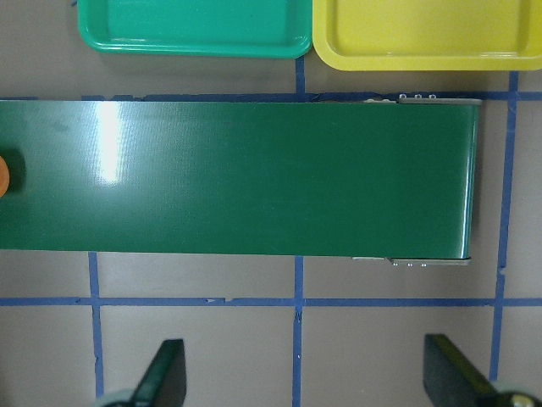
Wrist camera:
How far is the spot at (55, 148) from me, looking through this camera in meters? Return JSON.
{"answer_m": 0.386}
Checking: how far is the spot at (519, 324) from my camera right now in meters? Return JSON.
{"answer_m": 0.473}
Camera distance of the spot at (85, 329) in meters? Return JSON.
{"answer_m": 0.484}
